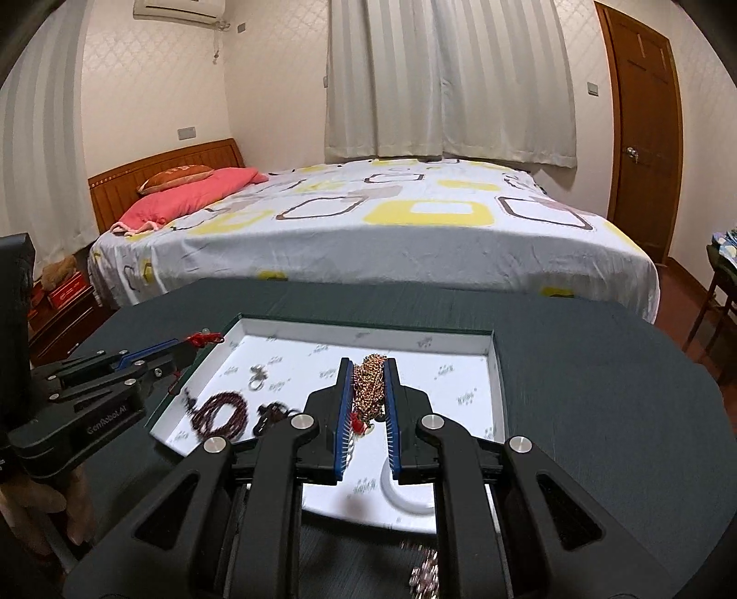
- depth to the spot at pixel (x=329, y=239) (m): 0.536
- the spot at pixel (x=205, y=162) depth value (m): 1.640
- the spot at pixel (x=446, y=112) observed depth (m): 1.429
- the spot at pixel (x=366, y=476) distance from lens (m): 0.197
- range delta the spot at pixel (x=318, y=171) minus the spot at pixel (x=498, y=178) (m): 0.503
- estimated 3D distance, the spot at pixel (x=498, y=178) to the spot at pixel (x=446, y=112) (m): 0.754
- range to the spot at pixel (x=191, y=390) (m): 0.269
